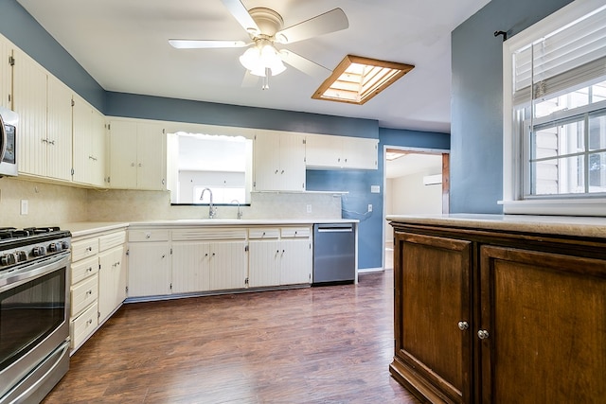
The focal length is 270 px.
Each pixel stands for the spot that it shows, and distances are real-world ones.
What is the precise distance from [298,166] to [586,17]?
2966mm

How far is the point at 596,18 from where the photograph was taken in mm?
1332

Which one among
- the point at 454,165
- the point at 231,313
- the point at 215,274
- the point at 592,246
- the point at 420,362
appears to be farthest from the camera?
the point at 215,274

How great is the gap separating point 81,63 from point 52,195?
4.27ft

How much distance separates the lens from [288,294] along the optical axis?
3391mm

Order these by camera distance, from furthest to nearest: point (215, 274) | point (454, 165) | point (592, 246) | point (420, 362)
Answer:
1. point (215, 274)
2. point (454, 165)
3. point (420, 362)
4. point (592, 246)

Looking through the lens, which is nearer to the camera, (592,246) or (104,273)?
(592,246)

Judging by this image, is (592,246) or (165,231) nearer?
(592,246)

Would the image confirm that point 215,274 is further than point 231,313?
Yes

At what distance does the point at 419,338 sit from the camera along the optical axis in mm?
1515

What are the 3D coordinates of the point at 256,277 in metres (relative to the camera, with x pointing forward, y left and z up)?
(3.43, 0.59, -0.95)

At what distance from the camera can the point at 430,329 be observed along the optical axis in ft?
4.73

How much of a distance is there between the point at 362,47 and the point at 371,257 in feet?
10.6

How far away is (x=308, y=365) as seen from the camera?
6.15 feet

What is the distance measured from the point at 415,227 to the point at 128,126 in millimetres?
3440

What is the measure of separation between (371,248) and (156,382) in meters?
3.57

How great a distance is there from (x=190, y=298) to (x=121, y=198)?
5.12 feet

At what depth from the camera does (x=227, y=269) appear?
3318 mm

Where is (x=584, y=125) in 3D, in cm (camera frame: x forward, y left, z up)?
(147, -151, 41)

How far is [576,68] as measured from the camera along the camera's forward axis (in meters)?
1.42

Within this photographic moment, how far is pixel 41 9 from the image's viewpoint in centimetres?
194

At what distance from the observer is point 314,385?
1.67 meters

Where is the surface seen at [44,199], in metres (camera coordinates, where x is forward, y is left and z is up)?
(2.45, 2.32, 0.03)
